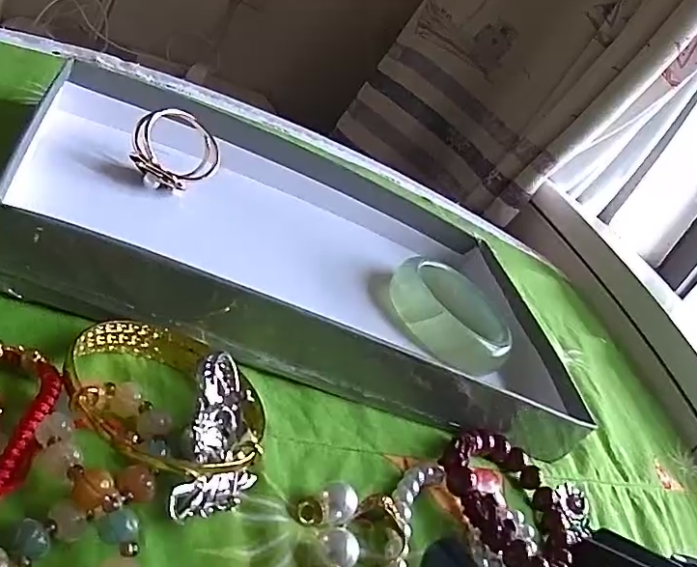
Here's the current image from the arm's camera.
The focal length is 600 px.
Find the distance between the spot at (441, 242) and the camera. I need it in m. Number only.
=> 0.406
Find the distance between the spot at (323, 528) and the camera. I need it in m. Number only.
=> 0.166
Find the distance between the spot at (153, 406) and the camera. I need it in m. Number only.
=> 0.165
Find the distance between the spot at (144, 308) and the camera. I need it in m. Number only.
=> 0.179
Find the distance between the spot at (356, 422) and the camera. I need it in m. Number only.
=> 0.219
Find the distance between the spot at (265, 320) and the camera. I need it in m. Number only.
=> 0.192
